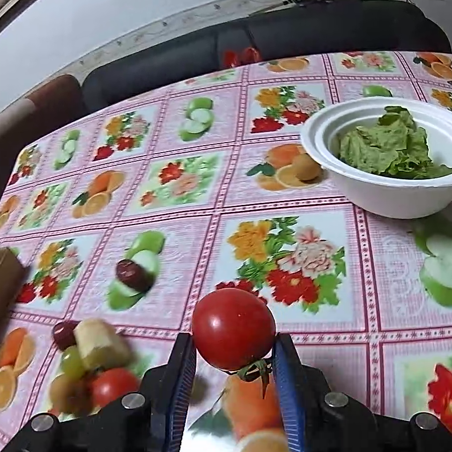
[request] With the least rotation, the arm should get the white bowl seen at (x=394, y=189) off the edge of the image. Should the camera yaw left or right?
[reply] Left
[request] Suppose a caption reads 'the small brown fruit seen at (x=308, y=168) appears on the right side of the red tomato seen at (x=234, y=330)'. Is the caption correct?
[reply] Yes
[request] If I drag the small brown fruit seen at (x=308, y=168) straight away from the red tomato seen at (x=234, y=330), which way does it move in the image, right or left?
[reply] Right
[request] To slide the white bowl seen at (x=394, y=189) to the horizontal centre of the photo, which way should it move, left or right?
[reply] Left
